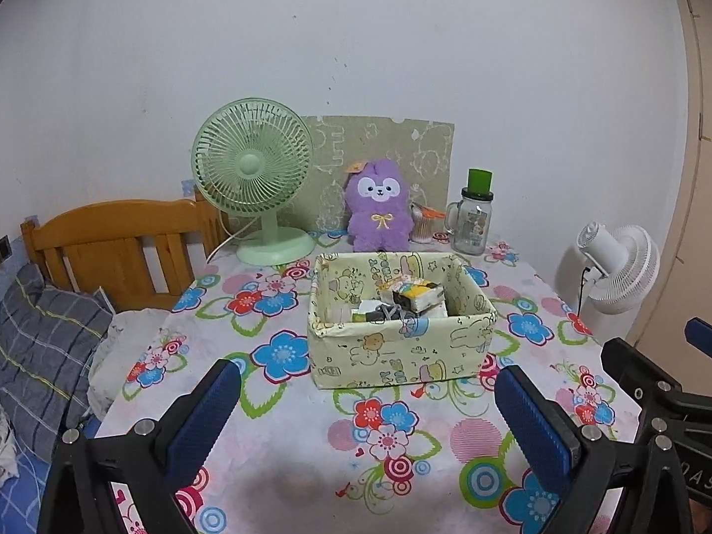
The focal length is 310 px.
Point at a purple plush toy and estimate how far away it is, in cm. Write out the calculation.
Position in the image: (379, 207)
Edge pixels: (348, 208), (409, 204)
Span in the image = sqrt((409 - 348)^2 + (208 - 204)^2) = 61 px
True span ≈ 13.4 cm
Depth = focal length * true span / span in the image = 310 * 13.4 / 61 = 68.1 cm
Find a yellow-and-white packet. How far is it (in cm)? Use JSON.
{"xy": [415, 294], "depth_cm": 35.8}
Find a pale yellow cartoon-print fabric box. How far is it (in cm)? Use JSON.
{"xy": [398, 353], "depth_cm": 31.0}
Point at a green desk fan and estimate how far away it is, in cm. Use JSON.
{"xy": [256, 177], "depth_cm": 47.2}
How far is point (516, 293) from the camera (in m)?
0.53
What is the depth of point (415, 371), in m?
0.33
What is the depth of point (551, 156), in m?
0.71
